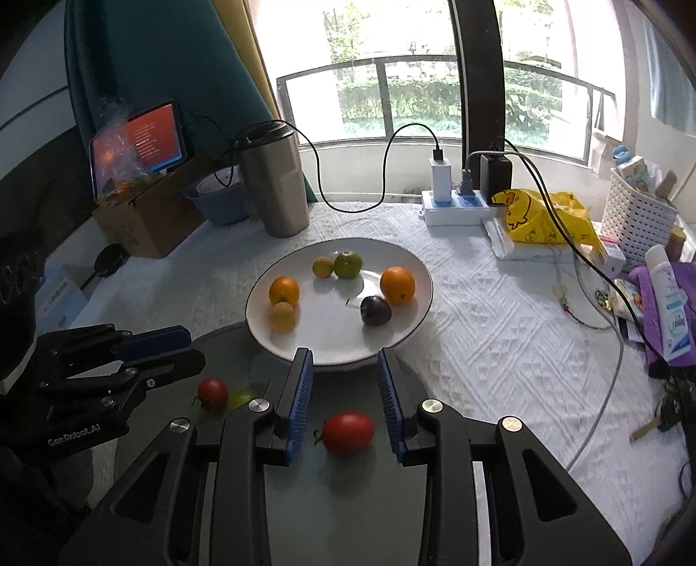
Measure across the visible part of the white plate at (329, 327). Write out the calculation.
True size ≈ 17.4 cm
Edge pixels: (245, 314), (432, 290)
Size in pixels = √((432 − 245)² + (314 − 290)²) = 189 px
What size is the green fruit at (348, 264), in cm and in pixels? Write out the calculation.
True size ≈ 3.0 cm
Edge pixels: (333, 264), (362, 264)
Size in pixels = 362 − 333 = 29 px
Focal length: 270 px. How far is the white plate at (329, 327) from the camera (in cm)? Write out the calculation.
Distance from the camera = focal length × true size ÷ size in pixels = 270 × 17.4 ÷ 189 = 24.9 cm
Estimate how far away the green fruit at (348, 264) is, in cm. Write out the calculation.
Distance from the camera = focal length × true size ÷ size in pixels = 270 × 3.0 ÷ 29 = 27.9 cm
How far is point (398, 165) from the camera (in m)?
1.747
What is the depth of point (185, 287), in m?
0.345
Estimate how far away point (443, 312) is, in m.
0.245
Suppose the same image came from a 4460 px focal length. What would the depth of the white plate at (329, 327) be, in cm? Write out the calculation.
Distance from the camera = focal length × true size ÷ size in pixels = 4460 × 17.4 ÷ 189 = 410.6 cm
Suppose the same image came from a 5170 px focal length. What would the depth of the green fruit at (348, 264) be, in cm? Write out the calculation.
Distance from the camera = focal length × true size ÷ size in pixels = 5170 × 3.0 ÷ 29 = 534.8 cm
